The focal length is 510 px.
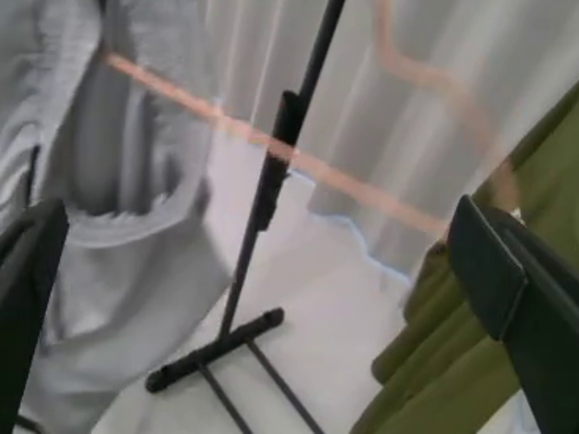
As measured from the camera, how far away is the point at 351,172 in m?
1.58

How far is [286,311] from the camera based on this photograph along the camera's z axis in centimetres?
140.9

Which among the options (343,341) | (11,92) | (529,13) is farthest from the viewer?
(343,341)

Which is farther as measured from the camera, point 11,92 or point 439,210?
point 439,210

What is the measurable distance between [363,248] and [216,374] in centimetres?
65.9

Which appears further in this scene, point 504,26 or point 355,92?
point 355,92

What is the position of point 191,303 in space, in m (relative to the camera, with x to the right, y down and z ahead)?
(-0.099, 0.087, 0.505)

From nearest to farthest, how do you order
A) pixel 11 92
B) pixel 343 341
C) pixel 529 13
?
pixel 11 92, pixel 529 13, pixel 343 341

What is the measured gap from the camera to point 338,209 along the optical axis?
169.6 centimetres

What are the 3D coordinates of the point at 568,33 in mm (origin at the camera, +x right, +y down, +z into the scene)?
(529, -350, 1046)

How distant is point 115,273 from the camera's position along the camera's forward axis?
449mm

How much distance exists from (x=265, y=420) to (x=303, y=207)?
74.8 cm

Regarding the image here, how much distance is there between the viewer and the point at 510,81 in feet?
3.83

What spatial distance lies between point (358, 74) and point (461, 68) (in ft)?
0.98

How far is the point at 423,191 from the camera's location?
1447mm

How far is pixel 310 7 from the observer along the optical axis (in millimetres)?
1479

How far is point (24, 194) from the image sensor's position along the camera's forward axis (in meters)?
0.41

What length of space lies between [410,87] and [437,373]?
926mm

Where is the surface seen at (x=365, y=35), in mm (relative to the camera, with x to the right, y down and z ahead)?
(196, -483, 1394)

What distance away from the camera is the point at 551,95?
110.2 centimetres

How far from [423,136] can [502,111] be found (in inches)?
9.05

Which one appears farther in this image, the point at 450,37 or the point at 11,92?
the point at 450,37

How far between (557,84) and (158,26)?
0.96m
